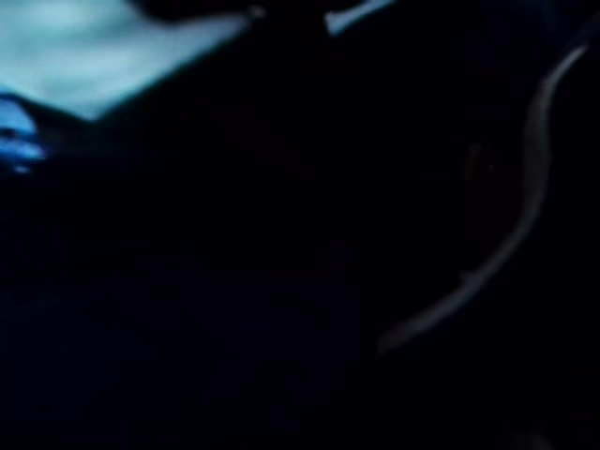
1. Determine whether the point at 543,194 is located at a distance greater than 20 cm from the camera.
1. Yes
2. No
2. No
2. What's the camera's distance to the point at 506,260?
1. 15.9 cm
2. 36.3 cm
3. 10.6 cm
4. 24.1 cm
3. 10.6 cm
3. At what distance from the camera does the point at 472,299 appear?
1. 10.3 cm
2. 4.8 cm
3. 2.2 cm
1. 10.3 cm
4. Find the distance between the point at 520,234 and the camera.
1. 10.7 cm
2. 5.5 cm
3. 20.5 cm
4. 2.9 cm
1. 10.7 cm
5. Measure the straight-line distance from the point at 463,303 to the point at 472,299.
0.3 cm
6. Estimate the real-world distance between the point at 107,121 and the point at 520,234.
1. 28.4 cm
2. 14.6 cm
2. 14.6 cm
